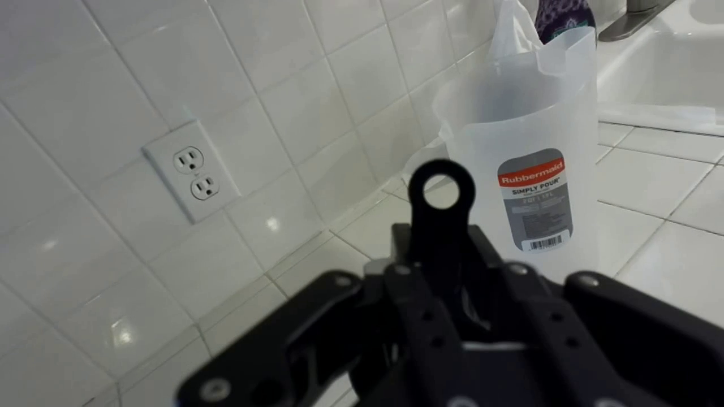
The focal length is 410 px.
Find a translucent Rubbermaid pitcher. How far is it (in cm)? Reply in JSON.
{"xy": [526, 146], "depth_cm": 30.4}
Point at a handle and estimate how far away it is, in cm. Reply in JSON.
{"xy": [441, 223], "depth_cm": 15.6}
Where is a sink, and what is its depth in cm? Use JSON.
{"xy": [662, 74], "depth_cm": 87.6}
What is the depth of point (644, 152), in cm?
54.1
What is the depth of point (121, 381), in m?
0.528
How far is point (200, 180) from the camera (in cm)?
51.2
